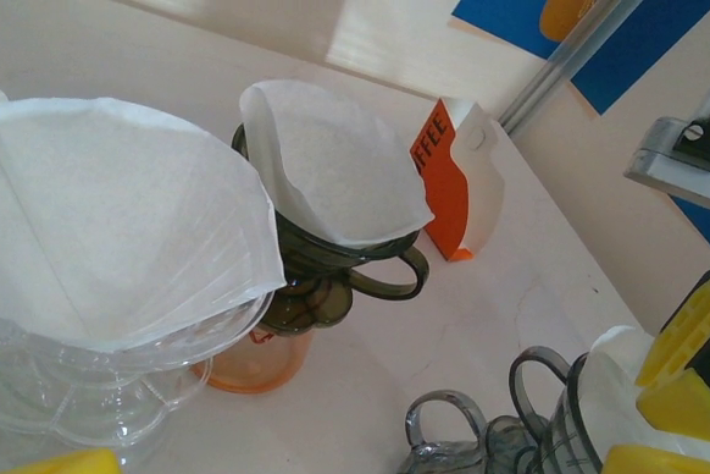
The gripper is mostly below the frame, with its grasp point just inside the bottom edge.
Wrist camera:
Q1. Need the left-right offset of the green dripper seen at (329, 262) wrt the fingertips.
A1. 1.4 centimetres to the left

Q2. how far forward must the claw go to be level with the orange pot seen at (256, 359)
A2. 22.1 centimetres

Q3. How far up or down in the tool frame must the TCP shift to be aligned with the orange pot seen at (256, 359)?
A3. 12.1 centimetres down

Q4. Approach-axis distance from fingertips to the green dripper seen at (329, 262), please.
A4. 14.4 centimetres

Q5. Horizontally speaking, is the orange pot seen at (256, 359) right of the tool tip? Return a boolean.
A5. False

